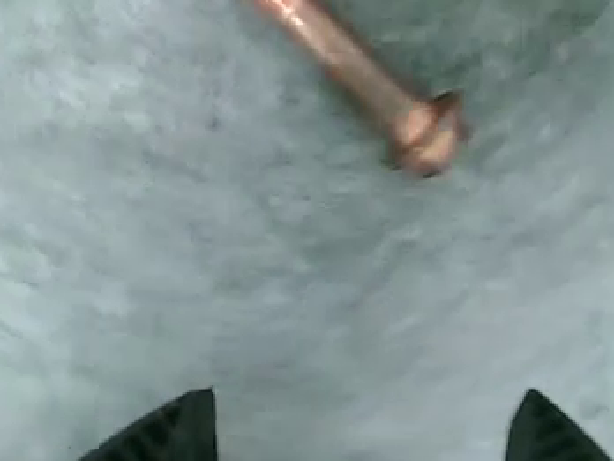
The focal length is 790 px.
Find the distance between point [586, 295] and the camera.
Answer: 8.1in
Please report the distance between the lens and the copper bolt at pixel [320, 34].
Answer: 6.8in
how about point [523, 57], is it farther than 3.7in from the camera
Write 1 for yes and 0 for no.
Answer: 1
